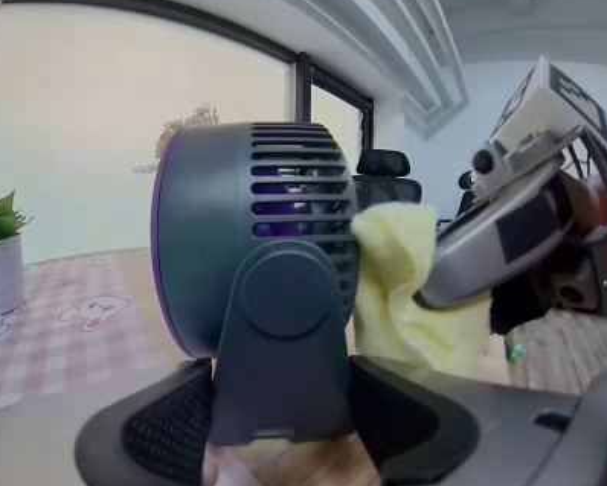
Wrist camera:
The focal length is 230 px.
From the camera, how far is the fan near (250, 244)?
around 7.3 cm
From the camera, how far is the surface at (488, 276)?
around 8.3 cm
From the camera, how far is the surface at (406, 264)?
around 7.7 cm
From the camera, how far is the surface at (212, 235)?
around 7.7 cm
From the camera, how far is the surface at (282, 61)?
around 122.4 cm
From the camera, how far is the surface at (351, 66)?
around 137.8 cm
